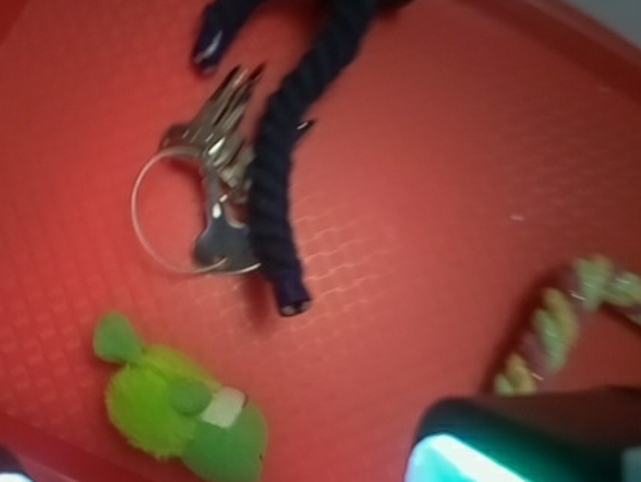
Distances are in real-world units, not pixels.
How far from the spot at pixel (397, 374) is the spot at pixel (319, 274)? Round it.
5 cm.
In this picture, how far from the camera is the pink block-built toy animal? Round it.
There isn't a pink block-built toy animal in this view.
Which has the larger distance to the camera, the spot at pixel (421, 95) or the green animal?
The spot at pixel (421, 95).
